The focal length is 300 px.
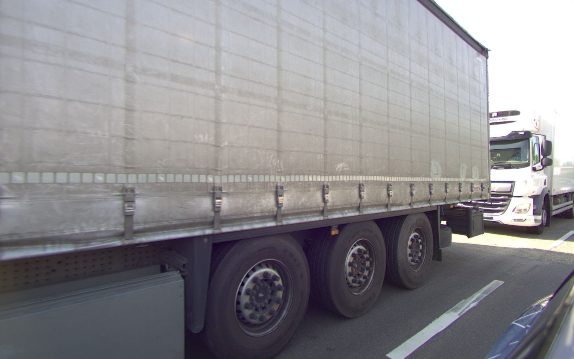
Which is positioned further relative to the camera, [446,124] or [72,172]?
[446,124]

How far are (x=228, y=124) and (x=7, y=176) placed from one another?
1.24 meters

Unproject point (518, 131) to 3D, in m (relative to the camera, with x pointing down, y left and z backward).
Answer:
(-1.19, -6.48, -8.16)

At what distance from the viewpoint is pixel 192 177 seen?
1.91 metres

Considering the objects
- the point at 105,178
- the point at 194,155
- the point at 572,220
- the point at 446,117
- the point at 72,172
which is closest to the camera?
the point at 72,172

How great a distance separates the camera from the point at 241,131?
2.23 meters

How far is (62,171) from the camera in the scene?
145 cm

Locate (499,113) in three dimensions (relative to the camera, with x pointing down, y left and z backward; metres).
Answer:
(-1.88, -6.77, -9.31)

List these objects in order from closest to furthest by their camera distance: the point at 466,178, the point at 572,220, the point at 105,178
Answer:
the point at 105,178
the point at 466,178
the point at 572,220

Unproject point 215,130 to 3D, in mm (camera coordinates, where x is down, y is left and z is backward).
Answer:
(-302, 465, -2031)

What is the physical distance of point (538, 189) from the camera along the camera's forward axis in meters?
7.99

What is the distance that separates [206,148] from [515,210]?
30.3 feet

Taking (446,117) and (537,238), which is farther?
(537,238)

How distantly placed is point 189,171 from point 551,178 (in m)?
11.2

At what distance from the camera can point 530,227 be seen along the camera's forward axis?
27.9 feet

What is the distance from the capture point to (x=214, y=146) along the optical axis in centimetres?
204

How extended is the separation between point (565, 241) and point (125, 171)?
985cm

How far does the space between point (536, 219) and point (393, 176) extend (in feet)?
23.2

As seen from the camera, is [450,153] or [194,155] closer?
[194,155]

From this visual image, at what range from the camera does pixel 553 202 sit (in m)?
9.18

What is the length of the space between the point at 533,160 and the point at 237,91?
8.92 meters

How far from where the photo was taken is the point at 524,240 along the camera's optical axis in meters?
7.52

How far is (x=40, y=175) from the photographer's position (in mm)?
1382
